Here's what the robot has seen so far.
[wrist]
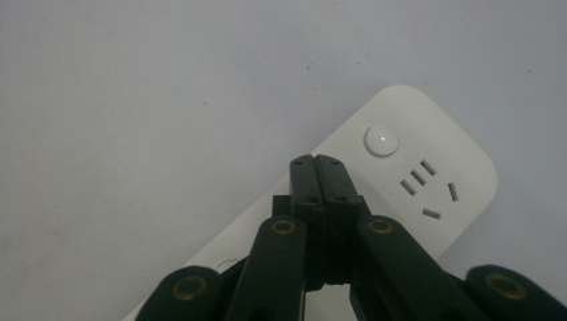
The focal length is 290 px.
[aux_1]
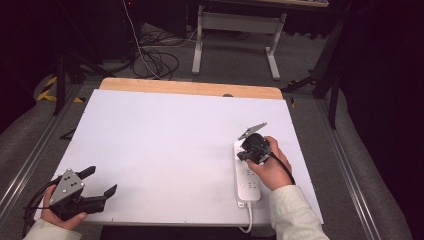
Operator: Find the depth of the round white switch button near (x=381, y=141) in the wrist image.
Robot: ~5.0 inches.
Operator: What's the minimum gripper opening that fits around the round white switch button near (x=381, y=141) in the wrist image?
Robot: ~0.6 inches.
